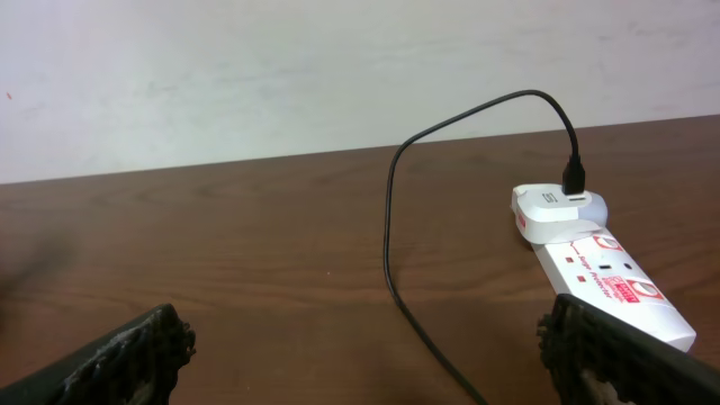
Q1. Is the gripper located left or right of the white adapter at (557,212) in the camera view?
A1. left

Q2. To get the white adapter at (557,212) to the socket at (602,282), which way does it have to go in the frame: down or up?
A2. down

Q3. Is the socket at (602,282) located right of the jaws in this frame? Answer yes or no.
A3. yes

